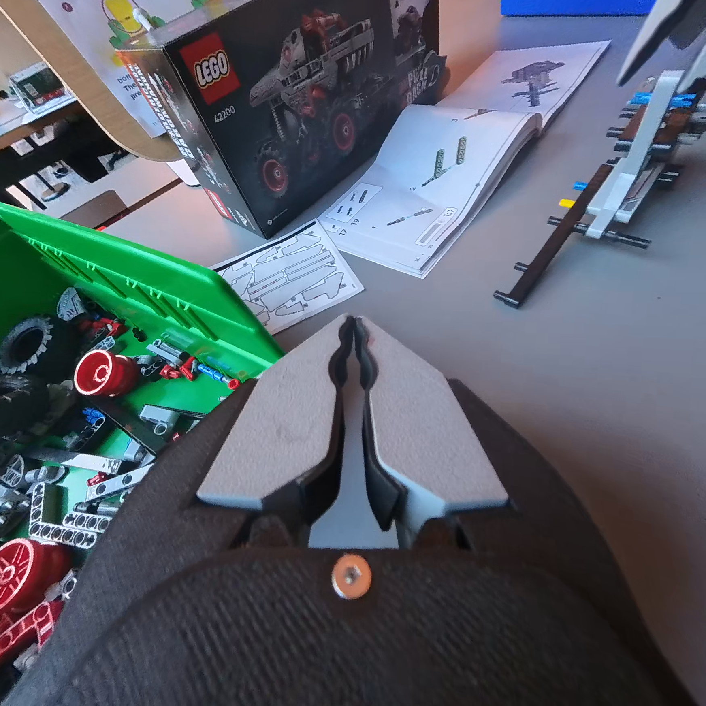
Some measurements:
Q1. What depth would a depth sensor at the camera report for the toy-set box at [287, 128] (millimeters)?
A1. 266

Q2. the open instruction booklet at [451, 179] vs the grey table at [514, 381], which is further away
A2. open instruction booklet

Q3. Please give distance of the grey table at [514, 381] from the toy-set box at [287, 128]. [millimeters]
A3. 261

Q4. hey which is further back, the point at [106, 370] or the point at [321, 165]
A4. point at [321, 165]

